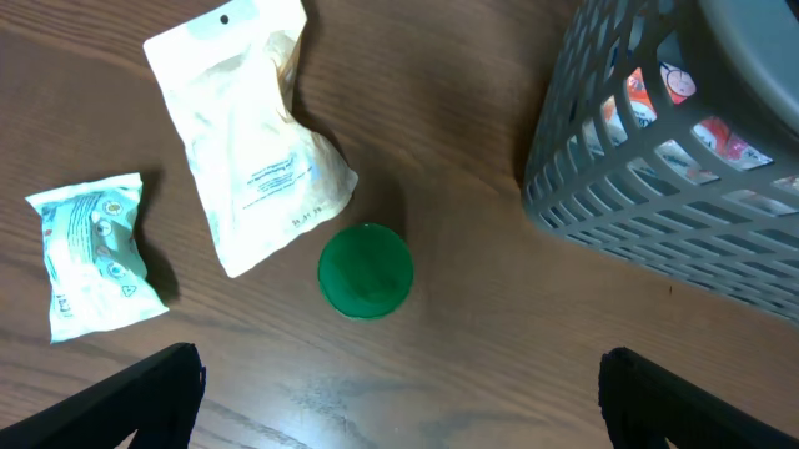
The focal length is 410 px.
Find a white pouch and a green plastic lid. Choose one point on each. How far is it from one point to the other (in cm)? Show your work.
White pouch: pixel (104, 297), depth ≈ 29.4 cm
Green plastic lid: pixel (365, 261), depth ≈ 27.4 cm
Difference across the image ≈ 19.5 cm
Depth difference = 29.4 − 27.4 = 2.0 cm
Distance = √(difference across the image² + depth difference²) = √(19.5² + 2.0²) = 19.6 cm
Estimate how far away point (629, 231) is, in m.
0.258
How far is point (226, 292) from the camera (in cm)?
34.0
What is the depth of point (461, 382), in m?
0.344
